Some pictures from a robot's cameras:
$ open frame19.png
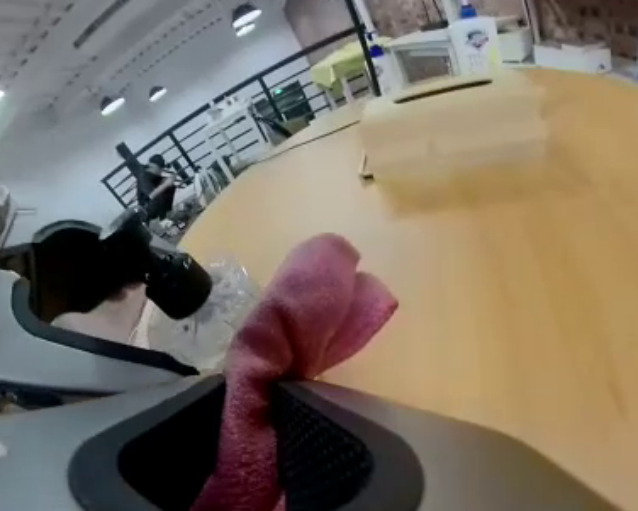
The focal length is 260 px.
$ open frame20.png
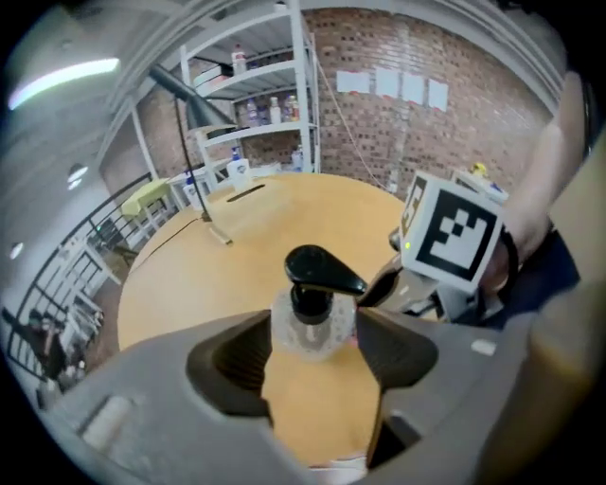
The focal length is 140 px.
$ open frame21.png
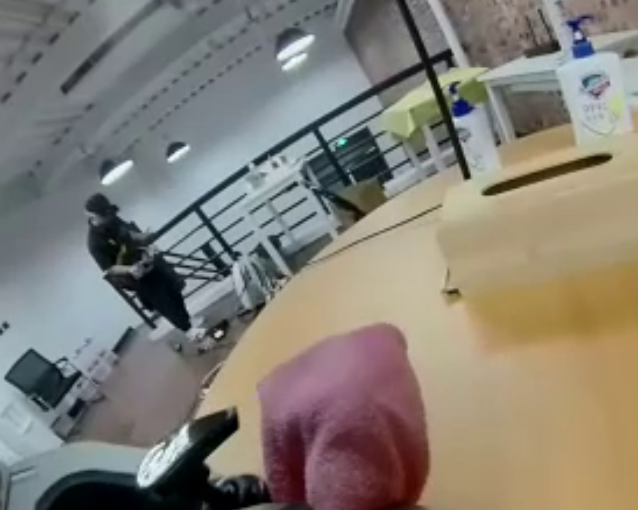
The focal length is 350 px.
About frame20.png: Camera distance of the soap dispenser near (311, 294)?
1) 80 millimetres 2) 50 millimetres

1) 80 millimetres

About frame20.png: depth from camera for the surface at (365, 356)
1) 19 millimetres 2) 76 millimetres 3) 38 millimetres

2) 76 millimetres

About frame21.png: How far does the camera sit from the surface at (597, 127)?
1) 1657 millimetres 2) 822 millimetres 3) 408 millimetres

3) 408 millimetres

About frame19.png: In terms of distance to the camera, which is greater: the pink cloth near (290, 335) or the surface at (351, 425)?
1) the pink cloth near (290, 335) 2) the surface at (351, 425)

1) the pink cloth near (290, 335)

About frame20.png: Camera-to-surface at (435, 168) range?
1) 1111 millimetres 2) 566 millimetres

1) 1111 millimetres

